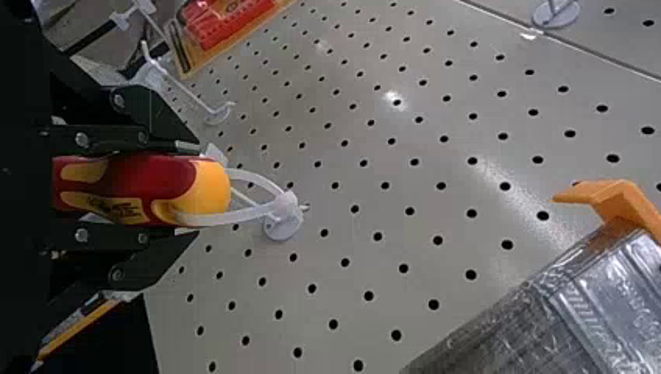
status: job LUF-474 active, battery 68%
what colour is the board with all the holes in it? Light grey or beige
How much distance separates the camera from the pegboard hook at (282, 223) in metres? Close to 0.267 meters.
Depth of the screwdriver handle at (147, 187) from the viewer in metres? 0.114 meters, roughly.
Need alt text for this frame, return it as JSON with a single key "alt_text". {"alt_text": "Black gripper holding a red and yellow handle by a white hook on a perforated display board"}
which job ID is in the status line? The job ID is LUF-474.
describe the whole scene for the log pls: A black gripper on the left is holding a red and yellow handle next to a white hook on a perforated board. More hooks and a red item in orange packaging are at the top left. At the lower right there's a grey item in clear plastic wrap with an orange part on its end.
